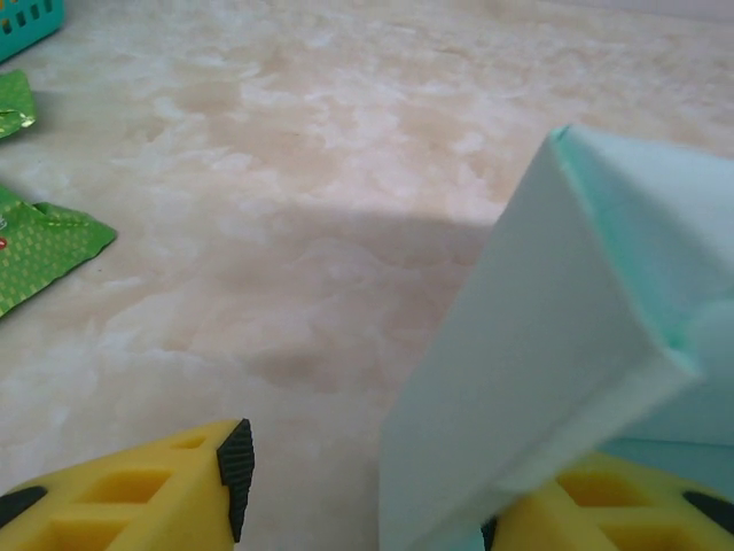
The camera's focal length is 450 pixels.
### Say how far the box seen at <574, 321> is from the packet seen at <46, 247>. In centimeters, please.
19.9 cm

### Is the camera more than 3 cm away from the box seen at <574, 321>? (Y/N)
Y

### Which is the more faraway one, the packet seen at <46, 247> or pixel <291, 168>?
Pixel <291, 168>

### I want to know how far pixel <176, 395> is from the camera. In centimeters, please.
15.9 cm

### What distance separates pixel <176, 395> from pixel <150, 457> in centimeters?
9.2 cm

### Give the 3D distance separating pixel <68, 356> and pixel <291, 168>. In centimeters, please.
13.3 cm

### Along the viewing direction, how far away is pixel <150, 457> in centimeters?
7.3 cm

